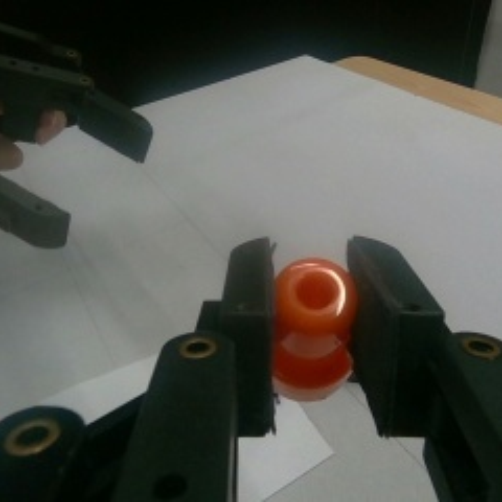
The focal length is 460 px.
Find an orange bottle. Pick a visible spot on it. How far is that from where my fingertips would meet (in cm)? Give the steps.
Where the fingertips would meet: at (306, 277), depth ≈ 11.2 cm
Orange bottle: at (316, 298), depth ≈ 9.4 cm
Ahead = object depth - fingertip depth = 9.4 - 11.2 = -1.8 cm
Right of the fingertips ≈ 0.1 cm
Down from the fingertips ≈ 0.3 cm
Total distance = √(ahead² + right² + down²) = √((-1.8)² + 0.1² + 0.3²) = 1.8 cm
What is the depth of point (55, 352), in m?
0.259
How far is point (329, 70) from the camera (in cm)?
56.5
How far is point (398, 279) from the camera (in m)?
0.085
